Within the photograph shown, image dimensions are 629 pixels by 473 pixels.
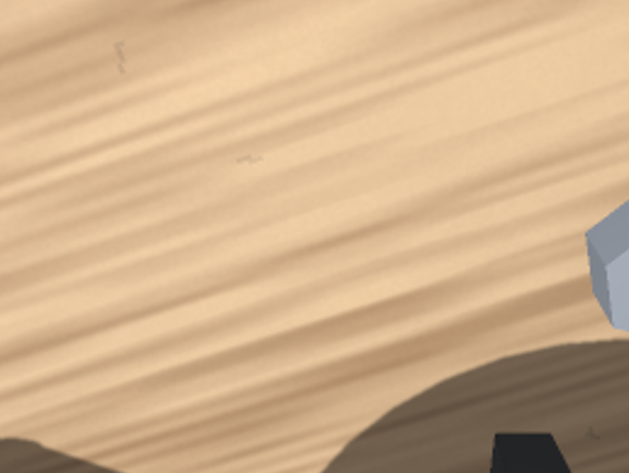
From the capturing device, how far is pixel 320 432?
0.483 feet

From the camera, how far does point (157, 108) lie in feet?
0.399

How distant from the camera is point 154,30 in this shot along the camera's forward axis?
4.60 inches

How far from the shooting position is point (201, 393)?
0.143 m

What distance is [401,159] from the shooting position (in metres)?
0.127

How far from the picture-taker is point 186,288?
0.440ft

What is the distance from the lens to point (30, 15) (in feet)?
0.377

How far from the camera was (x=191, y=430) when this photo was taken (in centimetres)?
14.6

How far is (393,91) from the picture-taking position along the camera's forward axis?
0.123 meters
